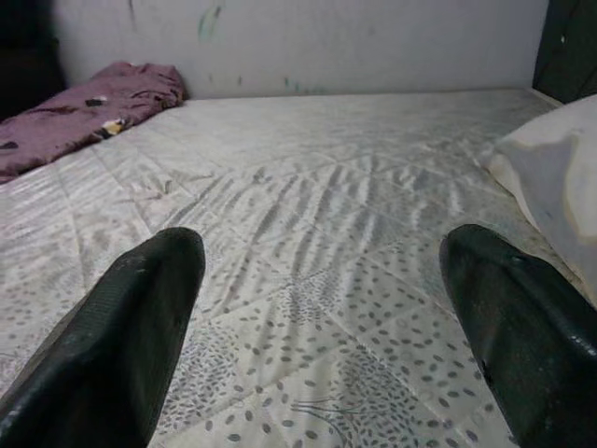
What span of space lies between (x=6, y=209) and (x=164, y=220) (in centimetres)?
32.1

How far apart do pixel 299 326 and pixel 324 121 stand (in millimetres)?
787

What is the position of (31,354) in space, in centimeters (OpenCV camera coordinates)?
(-25.0, 12.1, 35.0)

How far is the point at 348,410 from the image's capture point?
278mm

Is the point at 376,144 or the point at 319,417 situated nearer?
the point at 319,417

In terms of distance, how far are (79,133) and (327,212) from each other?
0.824 m

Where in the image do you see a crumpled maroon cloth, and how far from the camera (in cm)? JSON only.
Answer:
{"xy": [85, 106], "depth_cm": 126.7}

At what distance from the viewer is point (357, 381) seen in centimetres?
30.0

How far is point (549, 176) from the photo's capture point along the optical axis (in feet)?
1.451

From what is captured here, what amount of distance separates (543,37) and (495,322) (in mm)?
1401

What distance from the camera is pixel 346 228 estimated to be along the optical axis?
52.0cm

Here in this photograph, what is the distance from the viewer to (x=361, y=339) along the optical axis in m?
0.339

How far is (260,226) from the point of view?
53.9 centimetres

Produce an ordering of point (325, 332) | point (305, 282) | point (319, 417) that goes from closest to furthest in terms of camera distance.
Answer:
point (319, 417)
point (325, 332)
point (305, 282)

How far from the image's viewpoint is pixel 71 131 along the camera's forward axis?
106.5 cm

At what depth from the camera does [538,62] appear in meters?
1.169

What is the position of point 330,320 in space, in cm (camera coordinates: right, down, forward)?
(2.9, 9.3, 36.3)

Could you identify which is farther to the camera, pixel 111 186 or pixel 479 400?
pixel 111 186
